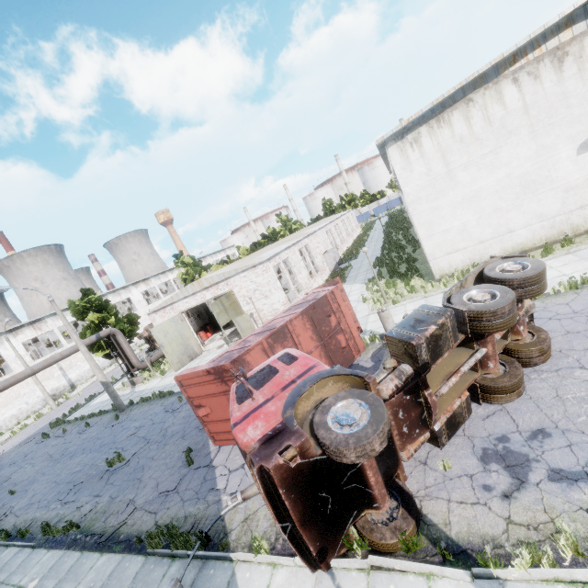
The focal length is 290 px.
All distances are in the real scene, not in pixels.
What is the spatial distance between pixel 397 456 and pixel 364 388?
71.9 inches

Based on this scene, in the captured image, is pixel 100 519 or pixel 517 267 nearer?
pixel 517 267

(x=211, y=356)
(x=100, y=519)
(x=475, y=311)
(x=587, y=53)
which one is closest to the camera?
(x=475, y=311)

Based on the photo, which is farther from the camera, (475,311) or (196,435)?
(196,435)

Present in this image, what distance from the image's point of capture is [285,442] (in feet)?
15.8

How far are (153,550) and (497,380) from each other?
31.3 ft

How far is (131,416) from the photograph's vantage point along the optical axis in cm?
1825

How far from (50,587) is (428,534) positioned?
33.9 feet

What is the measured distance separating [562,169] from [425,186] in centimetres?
560

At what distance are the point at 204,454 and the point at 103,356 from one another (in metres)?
20.9

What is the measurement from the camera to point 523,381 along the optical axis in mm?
7078

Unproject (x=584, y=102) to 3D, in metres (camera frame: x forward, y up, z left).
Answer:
(12.21, 7.96, -12.08)

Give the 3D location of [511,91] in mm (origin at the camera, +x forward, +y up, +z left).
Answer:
(12781, 8807, -9446)

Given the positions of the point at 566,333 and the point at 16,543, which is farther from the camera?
the point at 16,543

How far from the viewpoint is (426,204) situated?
15.2 metres

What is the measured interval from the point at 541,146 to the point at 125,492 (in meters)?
22.2

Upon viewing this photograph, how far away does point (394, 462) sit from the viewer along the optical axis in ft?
20.0

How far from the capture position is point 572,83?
39.8ft

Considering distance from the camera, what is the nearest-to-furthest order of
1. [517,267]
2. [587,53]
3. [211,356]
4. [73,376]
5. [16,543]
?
[517,267]
[16,543]
[587,53]
[211,356]
[73,376]

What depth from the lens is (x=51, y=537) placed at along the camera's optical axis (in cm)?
1025

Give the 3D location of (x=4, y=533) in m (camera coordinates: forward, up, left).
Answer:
(11.40, -9.28, 11.24)

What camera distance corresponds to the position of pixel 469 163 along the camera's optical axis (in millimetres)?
14102

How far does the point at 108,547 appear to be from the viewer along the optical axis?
28.2 feet
